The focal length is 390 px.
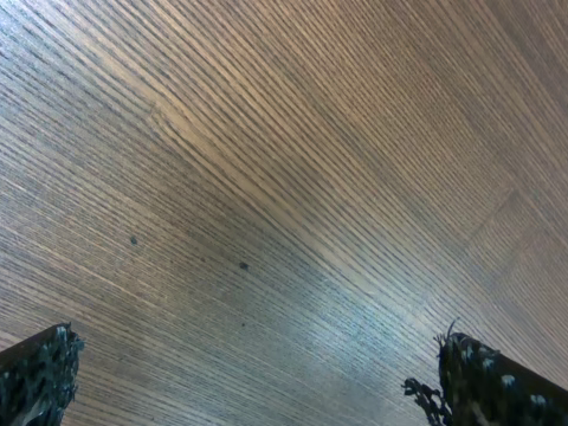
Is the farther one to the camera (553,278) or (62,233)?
(553,278)

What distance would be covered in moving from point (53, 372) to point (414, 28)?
17.9 cm

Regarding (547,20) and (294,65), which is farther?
(547,20)

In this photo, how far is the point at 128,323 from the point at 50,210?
54 millimetres

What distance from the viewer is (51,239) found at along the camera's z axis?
0.134 m

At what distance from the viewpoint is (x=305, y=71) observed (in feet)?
0.506

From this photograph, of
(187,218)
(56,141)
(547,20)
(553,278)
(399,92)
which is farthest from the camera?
(553,278)

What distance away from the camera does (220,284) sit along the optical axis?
0.162 m

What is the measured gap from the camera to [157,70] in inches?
5.28

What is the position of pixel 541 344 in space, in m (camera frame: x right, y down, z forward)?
(0.167, 0.086, 0.255)

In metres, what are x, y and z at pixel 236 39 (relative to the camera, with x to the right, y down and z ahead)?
(-0.018, -0.064, 0.142)

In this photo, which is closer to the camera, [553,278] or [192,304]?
[192,304]

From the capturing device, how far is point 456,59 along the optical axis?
0.588 feet

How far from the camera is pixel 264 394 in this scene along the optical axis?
0.184 m

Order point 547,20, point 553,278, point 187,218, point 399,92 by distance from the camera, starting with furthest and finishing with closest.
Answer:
point 553,278, point 547,20, point 399,92, point 187,218

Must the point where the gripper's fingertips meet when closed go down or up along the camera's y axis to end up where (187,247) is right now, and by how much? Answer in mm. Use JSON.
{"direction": "up", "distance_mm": 20}

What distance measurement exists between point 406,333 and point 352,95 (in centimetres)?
12.8

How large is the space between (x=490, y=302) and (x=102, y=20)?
0.237 m

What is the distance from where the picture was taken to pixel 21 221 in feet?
0.424

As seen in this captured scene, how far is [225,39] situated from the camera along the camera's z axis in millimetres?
140

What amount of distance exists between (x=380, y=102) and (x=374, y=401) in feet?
0.518

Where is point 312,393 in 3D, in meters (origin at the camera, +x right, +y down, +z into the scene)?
(0.015, 0.092, 0.195)

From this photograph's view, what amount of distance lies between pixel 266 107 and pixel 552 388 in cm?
12.3

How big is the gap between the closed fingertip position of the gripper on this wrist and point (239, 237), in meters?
0.071

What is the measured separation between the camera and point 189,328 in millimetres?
162

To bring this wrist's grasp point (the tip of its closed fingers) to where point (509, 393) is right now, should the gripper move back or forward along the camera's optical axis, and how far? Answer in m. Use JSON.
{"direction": "back", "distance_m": 0.021}

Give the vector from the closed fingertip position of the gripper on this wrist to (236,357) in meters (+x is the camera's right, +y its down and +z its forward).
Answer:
(-0.016, 0.032, 0.079)
